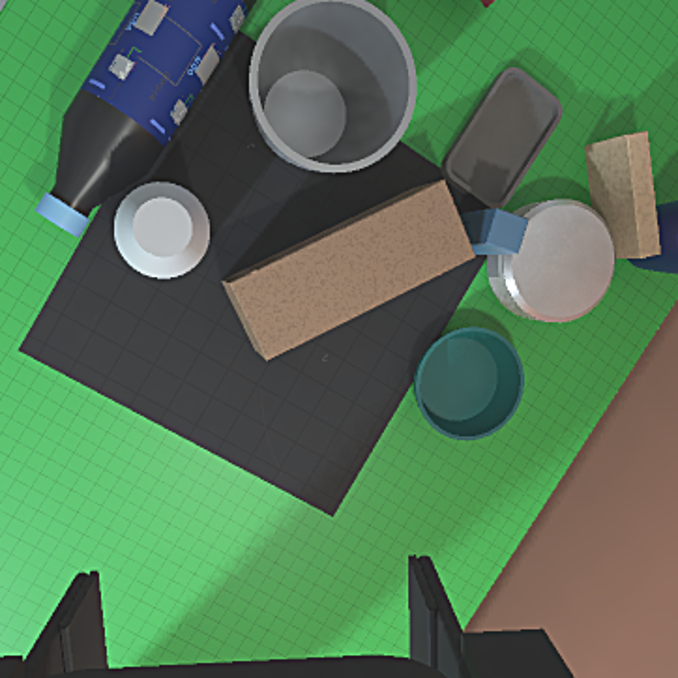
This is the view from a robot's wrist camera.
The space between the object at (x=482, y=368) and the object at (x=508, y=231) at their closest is 5.0 centimeters.
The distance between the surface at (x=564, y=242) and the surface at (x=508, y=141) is 8.3 centimeters.
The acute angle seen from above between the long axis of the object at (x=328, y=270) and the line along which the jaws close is 23°.
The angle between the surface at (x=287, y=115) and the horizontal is 0°.
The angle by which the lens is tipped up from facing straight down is 15°.
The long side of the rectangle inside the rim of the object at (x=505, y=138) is 8.2 centimeters.
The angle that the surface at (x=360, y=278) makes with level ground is 0°.
